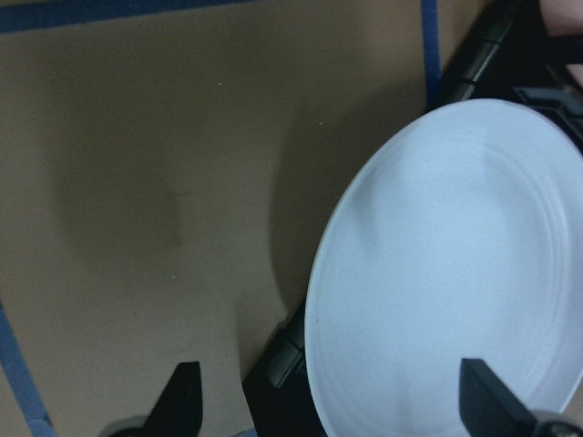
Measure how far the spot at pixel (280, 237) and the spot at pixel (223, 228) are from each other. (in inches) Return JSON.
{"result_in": 1.2}
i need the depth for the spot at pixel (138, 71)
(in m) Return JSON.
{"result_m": 0.178}
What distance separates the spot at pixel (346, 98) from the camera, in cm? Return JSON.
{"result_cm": 21.1}
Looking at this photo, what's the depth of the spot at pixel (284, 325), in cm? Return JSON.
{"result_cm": 23.2}
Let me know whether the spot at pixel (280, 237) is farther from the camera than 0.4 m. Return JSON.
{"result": false}
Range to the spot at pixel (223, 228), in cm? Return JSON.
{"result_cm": 20.8}
